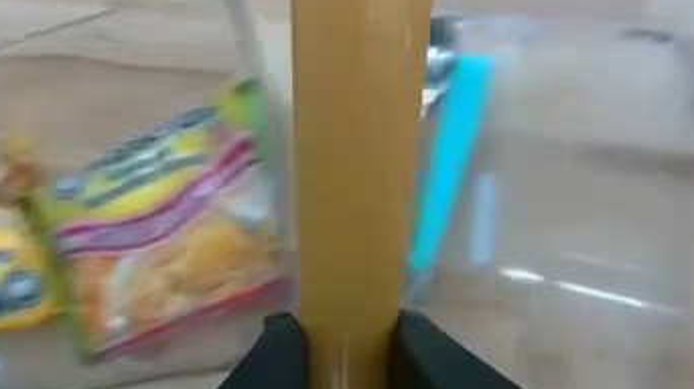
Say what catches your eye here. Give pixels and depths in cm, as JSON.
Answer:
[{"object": "tan handle", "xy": [362, 104], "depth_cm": 8.8}]

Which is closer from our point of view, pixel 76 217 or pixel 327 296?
pixel 327 296

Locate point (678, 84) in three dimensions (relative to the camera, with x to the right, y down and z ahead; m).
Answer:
(0.158, -0.052, 0.333)

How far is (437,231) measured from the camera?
326mm

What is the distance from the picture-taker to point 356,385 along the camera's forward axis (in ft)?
0.34

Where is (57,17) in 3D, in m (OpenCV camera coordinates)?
(-0.180, -0.110, 0.405)

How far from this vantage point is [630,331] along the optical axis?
0.31 m

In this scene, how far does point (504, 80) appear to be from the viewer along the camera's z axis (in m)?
0.35

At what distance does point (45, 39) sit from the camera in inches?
15.84

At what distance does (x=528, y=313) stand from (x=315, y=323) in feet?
0.79

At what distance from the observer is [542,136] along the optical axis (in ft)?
1.11

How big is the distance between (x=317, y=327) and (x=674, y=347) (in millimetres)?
262

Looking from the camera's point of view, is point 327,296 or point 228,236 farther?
point 228,236

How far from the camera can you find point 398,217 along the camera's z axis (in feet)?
0.32

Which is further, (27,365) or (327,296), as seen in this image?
(27,365)

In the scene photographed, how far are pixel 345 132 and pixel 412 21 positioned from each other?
0.054 ft

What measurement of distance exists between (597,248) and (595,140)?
0.05 meters

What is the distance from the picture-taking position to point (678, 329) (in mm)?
308
